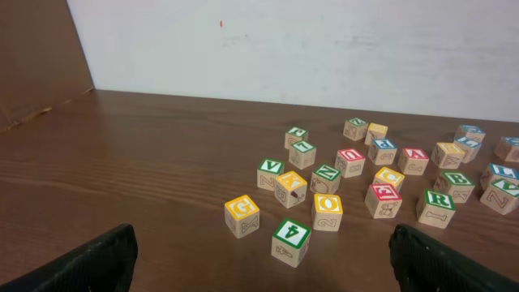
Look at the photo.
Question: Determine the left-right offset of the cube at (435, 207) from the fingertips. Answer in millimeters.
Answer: 199 mm to the right

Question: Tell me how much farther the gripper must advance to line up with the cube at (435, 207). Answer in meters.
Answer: 0.168 m

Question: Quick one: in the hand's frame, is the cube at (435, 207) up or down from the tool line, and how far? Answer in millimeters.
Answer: 122 mm down

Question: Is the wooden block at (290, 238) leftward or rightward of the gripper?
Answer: Right

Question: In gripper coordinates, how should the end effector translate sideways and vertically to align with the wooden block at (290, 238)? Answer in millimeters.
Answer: 29 mm to the right, then 123 mm down

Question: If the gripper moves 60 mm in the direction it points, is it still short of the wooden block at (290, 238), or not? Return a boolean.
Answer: True

